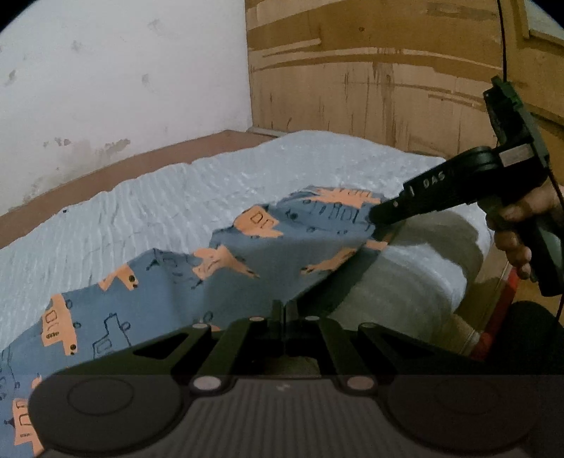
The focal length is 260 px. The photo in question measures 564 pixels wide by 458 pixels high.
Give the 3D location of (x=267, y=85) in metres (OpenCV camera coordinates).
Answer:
(-0.099, -0.866, 1.240)

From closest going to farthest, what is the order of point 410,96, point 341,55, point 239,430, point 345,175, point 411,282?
point 239,430
point 411,282
point 345,175
point 410,96
point 341,55

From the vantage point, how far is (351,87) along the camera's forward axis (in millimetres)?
847

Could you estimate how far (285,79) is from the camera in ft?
3.635

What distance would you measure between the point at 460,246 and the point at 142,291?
337 mm

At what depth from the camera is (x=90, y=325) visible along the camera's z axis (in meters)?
0.186

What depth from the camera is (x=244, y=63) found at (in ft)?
4.210

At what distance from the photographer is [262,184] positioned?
46.5 centimetres

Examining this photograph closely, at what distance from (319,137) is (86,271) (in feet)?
2.169

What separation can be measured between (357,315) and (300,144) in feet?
1.892

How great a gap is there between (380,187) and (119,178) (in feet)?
3.014

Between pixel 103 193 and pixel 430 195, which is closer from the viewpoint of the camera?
pixel 430 195

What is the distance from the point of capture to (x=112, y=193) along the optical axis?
51.0 centimetres

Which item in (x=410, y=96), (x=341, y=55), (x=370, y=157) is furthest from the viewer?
(x=341, y=55)

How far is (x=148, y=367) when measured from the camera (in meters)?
0.063

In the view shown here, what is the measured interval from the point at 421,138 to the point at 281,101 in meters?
0.771

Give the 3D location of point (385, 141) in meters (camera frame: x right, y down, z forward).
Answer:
(0.356, -0.368, 0.833)

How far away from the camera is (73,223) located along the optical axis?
0.408 metres

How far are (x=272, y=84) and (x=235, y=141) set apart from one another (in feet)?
1.418

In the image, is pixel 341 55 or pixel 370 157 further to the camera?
pixel 341 55

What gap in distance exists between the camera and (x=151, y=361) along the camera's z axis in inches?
2.60

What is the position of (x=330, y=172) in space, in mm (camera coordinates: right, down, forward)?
(89, -143, 502)
